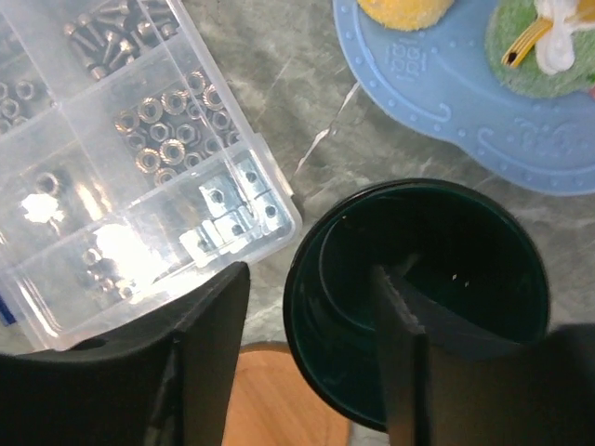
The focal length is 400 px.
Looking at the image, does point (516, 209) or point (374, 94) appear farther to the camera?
point (516, 209)

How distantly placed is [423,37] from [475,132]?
5.4cm

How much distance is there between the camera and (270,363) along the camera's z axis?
0.221 m

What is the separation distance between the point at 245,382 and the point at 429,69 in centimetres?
19.1

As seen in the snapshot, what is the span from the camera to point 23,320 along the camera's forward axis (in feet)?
0.622

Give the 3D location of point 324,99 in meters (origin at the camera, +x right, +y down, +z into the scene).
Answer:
(0.015, -0.064, 0.209)

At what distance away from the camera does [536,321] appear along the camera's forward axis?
133 mm

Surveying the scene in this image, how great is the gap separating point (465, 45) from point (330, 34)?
6.8 centimetres

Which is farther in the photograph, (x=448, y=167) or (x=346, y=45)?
(x=448, y=167)

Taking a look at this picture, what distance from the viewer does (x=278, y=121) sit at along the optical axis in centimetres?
21.3

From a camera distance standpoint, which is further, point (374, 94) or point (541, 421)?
point (374, 94)

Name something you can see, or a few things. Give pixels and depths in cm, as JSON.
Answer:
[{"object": "dark-green mug", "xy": [465, 270], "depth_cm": 17.3}, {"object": "light-blue stand", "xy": [501, 140], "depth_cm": 19.2}]

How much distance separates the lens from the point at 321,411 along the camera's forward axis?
22.2 centimetres

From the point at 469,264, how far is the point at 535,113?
0.090m

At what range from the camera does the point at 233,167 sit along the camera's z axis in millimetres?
179

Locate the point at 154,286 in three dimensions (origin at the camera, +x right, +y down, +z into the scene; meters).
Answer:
(-0.064, 0.029, 0.188)

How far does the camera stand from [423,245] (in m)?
0.190

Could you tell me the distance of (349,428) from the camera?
0.223 m
